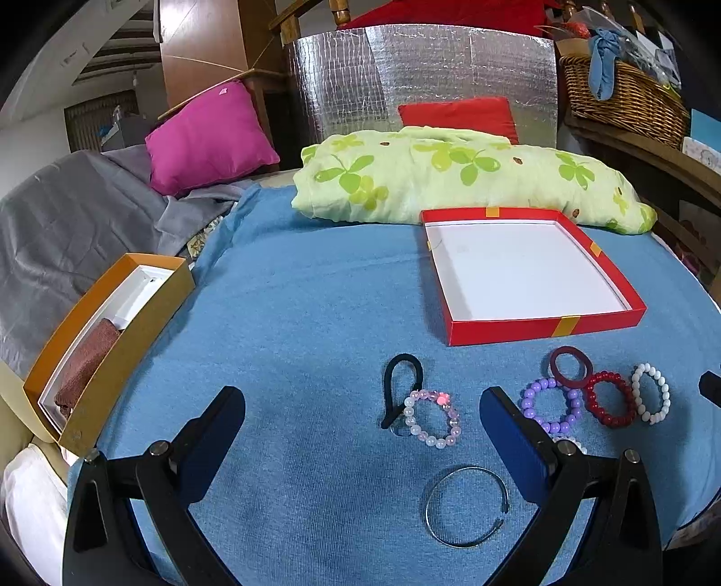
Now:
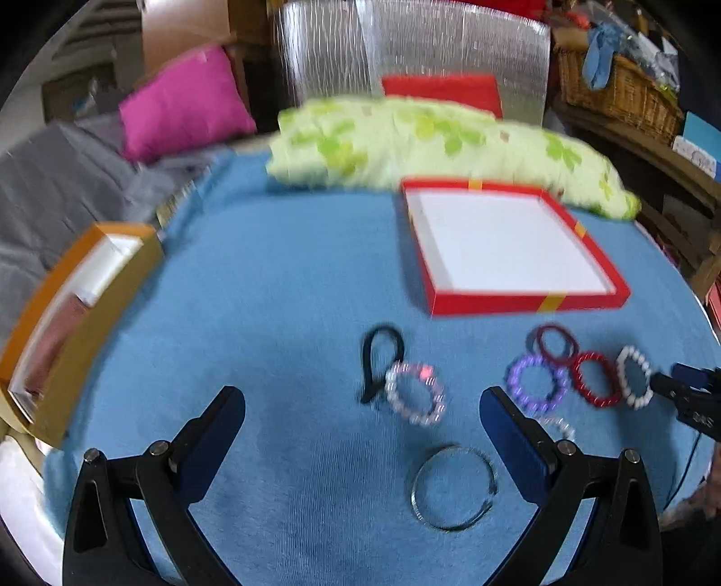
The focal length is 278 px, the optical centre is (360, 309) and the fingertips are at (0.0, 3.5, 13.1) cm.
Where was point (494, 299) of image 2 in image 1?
[510, 325]
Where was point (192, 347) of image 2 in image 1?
[222, 373]
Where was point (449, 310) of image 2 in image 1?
[466, 338]
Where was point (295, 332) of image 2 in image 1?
[321, 361]
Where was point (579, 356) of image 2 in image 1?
[593, 377]
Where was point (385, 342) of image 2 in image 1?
[405, 372]
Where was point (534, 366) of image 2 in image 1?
[548, 389]
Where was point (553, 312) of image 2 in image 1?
[568, 335]
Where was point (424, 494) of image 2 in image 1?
[438, 512]
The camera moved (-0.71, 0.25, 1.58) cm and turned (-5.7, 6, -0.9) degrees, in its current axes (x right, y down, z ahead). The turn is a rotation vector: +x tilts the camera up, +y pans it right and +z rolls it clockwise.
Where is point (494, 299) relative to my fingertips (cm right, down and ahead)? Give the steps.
Same point in image 1: (510, 325)
Lens distortion: too large to triangulate
Depth by eye ≈ 22.6 cm
Right of the camera ≈ 11.9 cm
Down from the camera ≈ -0.9 cm
From the fingertips = (right, down, depth) - fingertips = (11.9, -0.9, 22.6) - (0.0, 3.5, 13.1) = (11.9, -4.4, 9.5) cm
Is that point where the fingertips would close? no
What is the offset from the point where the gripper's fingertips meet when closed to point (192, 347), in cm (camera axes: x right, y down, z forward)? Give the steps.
Same point in image 1: (222, 373)
Lens distortion: too large to triangulate
Depth by eye ≈ 24.0 cm
Right of the camera ≈ -16.9 cm
Down from the camera ≈ 3.8 cm
From the fingertips = (right, down, depth) - fingertips = (-16.9, 3.8, 24.0) - (0.0, 3.5, 13.1) = (-16.9, 0.3, 10.9) cm
Is that point where the fingertips would close? no
